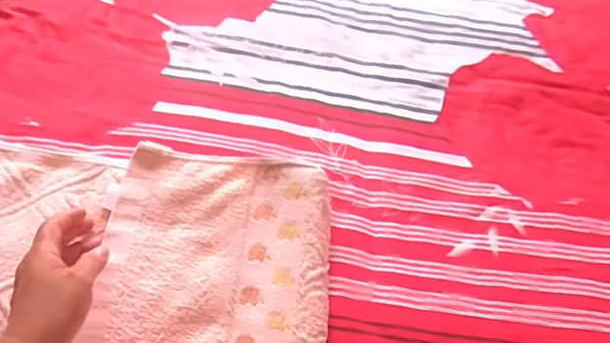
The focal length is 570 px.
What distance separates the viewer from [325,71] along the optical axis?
772 mm

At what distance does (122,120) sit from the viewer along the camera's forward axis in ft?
2.09

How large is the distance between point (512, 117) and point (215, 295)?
47.2cm

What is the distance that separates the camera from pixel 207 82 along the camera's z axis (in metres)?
0.69

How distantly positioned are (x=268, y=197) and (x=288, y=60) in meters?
0.27

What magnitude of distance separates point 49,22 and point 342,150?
412mm

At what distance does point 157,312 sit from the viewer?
0.47m

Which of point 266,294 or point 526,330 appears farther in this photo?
point 526,330

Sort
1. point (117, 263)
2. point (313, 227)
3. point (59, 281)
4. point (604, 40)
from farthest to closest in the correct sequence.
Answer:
point (604, 40) → point (313, 227) → point (117, 263) → point (59, 281)

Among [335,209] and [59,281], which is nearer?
[59,281]

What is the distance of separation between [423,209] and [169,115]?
305 millimetres

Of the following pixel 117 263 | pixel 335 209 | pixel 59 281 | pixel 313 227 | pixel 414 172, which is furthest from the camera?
pixel 414 172

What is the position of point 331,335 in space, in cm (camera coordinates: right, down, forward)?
(2.2, 14.9, 51.2)

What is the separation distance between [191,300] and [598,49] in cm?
71.6

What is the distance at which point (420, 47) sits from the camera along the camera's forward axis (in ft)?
2.73

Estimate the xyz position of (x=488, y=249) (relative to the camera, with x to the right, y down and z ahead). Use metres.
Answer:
(0.186, 0.084, 0.627)

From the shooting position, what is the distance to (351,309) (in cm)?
52.9

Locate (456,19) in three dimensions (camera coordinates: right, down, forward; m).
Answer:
(0.207, -0.211, 0.891)

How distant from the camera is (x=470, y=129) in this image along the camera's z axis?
0.75m

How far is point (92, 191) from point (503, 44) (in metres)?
0.61

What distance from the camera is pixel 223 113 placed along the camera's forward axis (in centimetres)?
67.4

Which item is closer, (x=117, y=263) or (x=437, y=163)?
(x=117, y=263)

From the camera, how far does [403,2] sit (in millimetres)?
889
